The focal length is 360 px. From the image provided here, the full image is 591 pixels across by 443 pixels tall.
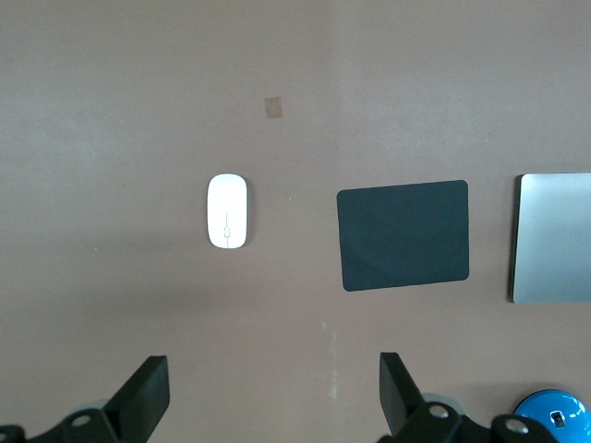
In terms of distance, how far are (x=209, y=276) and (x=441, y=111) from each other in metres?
0.438

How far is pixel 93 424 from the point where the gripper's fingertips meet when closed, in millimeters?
79

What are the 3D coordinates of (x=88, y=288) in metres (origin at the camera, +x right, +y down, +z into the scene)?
(-0.330, 0.099, 0.558)

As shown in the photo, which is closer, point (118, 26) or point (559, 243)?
point (118, 26)

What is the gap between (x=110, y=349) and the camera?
0.575 meters

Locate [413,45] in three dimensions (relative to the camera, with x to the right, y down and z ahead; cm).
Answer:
(16.8, -26.3, 51.9)

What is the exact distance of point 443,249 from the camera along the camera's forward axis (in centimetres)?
57.2

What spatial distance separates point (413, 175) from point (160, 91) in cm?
39.6

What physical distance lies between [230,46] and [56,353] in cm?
55.1

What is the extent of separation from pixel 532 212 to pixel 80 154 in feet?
2.298

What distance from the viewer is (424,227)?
1.853ft

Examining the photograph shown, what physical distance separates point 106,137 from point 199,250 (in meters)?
0.215

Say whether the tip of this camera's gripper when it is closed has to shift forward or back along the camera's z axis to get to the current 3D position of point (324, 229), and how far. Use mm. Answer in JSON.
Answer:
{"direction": "forward", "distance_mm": 394}

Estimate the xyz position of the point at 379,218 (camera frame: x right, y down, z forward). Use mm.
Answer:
(126, -11, 559)

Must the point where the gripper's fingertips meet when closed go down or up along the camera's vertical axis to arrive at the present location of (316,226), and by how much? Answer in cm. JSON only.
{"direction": "up", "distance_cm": 6.1}

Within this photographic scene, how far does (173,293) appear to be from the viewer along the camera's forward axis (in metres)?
0.565

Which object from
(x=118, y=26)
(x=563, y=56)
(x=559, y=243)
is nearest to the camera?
(x=118, y=26)

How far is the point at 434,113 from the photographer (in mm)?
537

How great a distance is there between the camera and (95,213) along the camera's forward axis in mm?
539

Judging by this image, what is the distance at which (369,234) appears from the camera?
563mm

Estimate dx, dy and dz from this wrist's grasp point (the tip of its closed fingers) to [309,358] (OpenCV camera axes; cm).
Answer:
(2.9, 15.9, 42.8)

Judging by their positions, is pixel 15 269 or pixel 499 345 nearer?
pixel 15 269

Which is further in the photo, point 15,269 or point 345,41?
point 15,269

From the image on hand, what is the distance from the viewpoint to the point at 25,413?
586 mm

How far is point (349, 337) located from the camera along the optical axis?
0.589 metres

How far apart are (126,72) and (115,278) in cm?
30.9

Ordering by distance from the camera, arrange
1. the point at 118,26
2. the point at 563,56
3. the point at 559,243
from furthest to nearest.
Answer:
the point at 559,243 > the point at 563,56 > the point at 118,26
